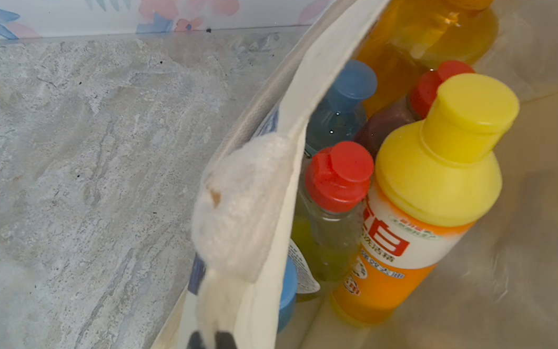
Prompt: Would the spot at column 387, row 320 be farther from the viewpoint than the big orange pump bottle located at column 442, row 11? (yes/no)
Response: yes

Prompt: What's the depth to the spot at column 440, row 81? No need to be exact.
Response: ~0.21 meters

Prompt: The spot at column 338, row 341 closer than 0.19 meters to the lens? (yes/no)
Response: no

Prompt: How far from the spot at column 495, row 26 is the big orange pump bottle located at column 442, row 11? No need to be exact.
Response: ~0.05 meters

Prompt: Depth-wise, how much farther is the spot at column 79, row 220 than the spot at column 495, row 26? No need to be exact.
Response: ~0.05 meters

